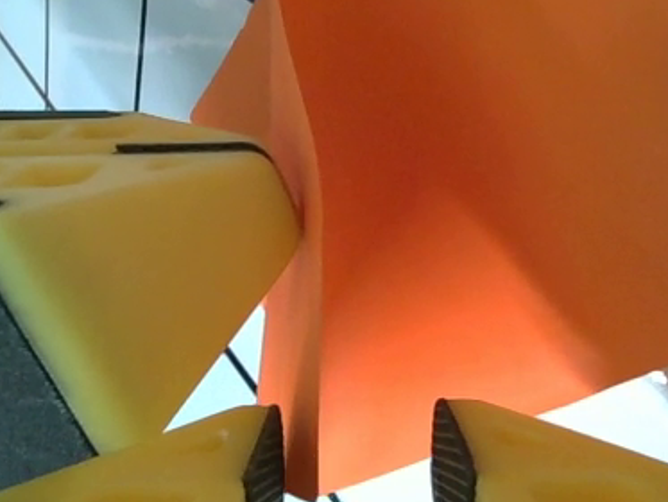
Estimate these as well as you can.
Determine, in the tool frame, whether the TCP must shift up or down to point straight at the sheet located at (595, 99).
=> The gripper should go up.
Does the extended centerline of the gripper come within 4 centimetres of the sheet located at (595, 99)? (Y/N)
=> N
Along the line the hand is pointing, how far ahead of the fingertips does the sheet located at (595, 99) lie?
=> Looks like 2.3 centimetres.
